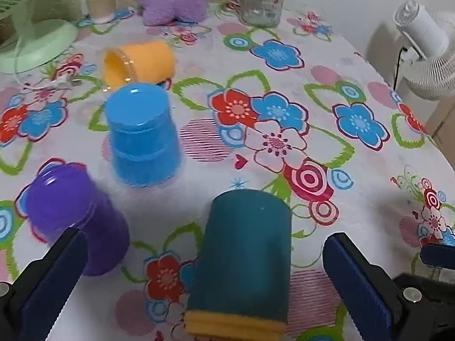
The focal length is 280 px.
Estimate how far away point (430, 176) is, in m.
0.271
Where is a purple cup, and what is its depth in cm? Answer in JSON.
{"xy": [62, 198], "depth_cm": 16.4}
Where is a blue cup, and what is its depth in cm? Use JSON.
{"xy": [143, 136], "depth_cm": 21.5}
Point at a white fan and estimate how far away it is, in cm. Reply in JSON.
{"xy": [424, 72], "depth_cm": 56.6}
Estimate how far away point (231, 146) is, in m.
0.297
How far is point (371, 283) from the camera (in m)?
0.072
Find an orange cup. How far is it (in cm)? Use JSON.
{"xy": [148, 62], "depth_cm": 31.1}
